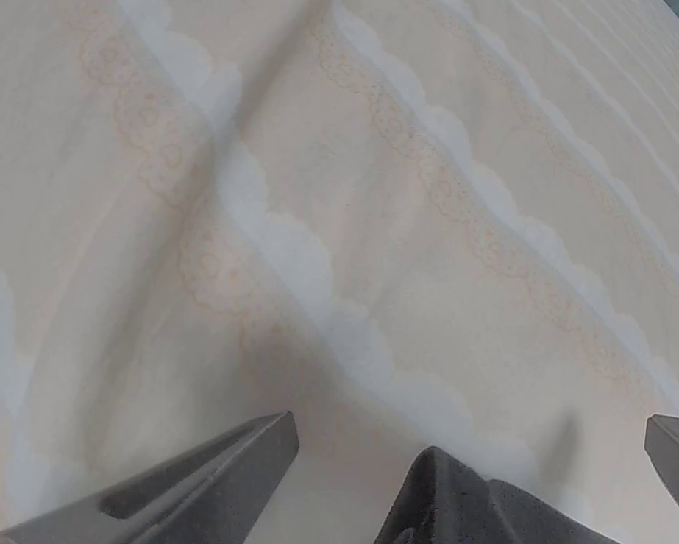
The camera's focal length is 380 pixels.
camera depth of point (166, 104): 10cm
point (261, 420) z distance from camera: 8cm
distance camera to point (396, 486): 9cm
